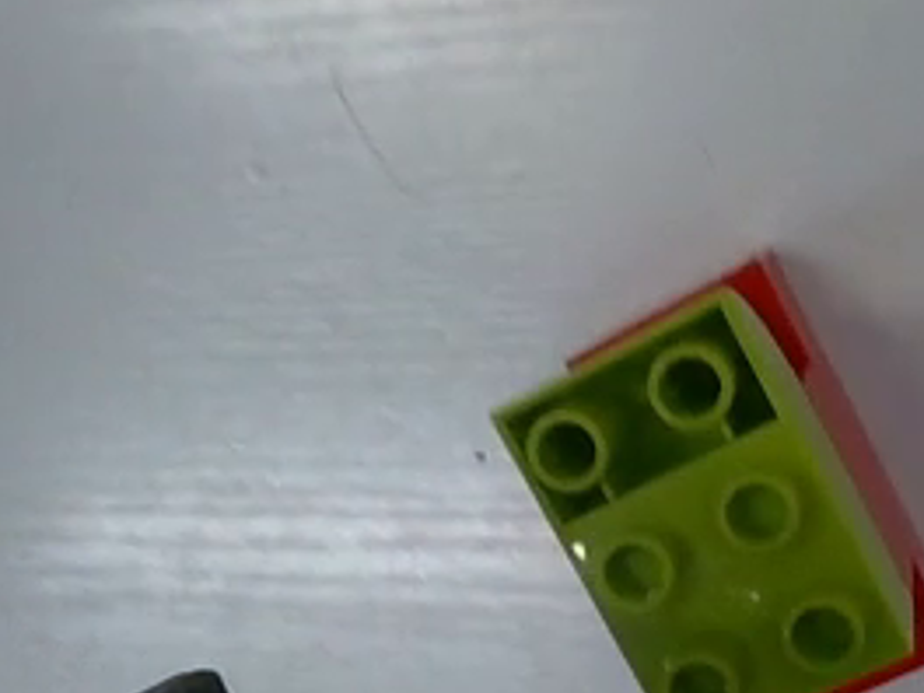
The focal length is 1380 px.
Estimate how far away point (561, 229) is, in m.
0.206
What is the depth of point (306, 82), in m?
0.207
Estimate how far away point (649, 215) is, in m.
0.203
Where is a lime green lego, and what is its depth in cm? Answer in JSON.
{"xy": [684, 474], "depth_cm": 15.4}
